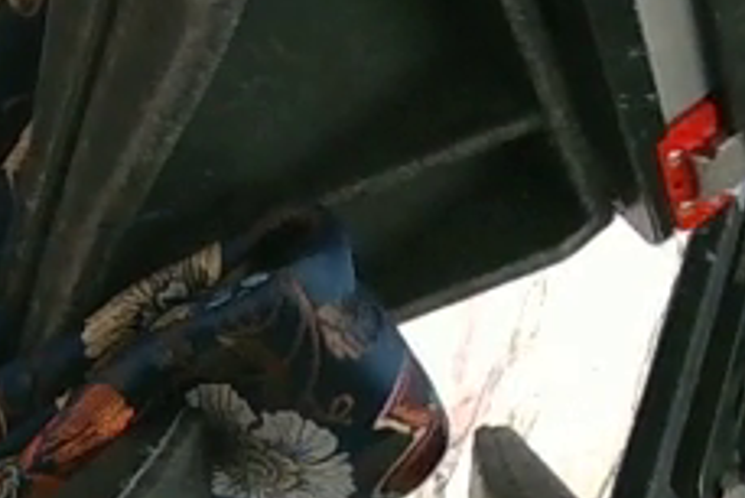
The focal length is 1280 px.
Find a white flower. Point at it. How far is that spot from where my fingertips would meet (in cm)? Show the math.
Where the fingertips would meet: at (324, 456), depth: about 14.9 cm
White flower: at (274, 460), depth: about 14.3 cm
Ahead = object depth - fingertip depth = 14.3 - 14.9 = -0.6 cm
Right of the fingertips: about -0.5 cm
Down from the fingertips: about 0.0 cm
Distance = sqrt(ahead^2 + right^2 + down^2) = sqrt((-0.6)^2 + (-0.5)^2 + 0.0^2) = 0.8 cm
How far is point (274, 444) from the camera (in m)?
0.14
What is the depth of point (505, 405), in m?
0.30
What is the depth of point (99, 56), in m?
0.14
